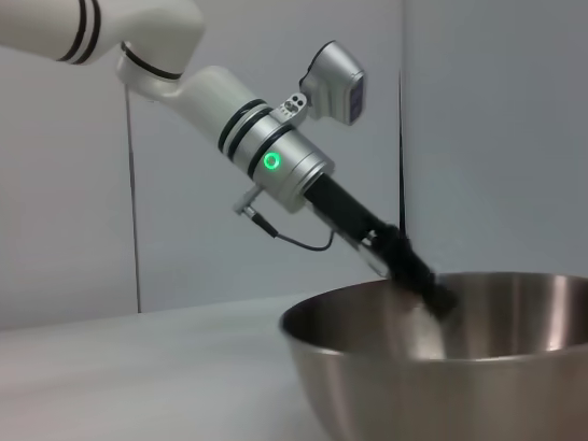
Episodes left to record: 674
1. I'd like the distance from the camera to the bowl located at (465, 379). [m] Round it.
About 0.32m.
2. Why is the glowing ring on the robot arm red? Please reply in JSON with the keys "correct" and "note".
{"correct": false, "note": "The glowing ring on the arm is green, not red."}
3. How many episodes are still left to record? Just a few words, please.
674 episodes
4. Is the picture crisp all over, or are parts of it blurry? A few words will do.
Partly blurry, especially the foreground
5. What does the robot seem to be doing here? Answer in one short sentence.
The robot arm seems to be reaching its black end tool into a container.
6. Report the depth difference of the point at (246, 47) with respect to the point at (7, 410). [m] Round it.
0.35m more distance.
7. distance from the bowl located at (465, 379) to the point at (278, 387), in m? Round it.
Around 0.26m.
